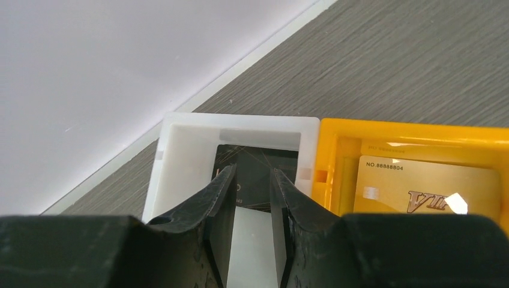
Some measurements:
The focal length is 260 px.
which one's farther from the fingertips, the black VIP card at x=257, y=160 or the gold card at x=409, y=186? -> The gold card
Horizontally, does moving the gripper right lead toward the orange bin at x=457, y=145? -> Yes
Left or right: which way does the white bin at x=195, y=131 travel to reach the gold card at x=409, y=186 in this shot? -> Right
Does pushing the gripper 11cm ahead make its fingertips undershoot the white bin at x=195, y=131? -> No
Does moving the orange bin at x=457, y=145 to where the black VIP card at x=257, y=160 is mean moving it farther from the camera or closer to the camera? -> Farther
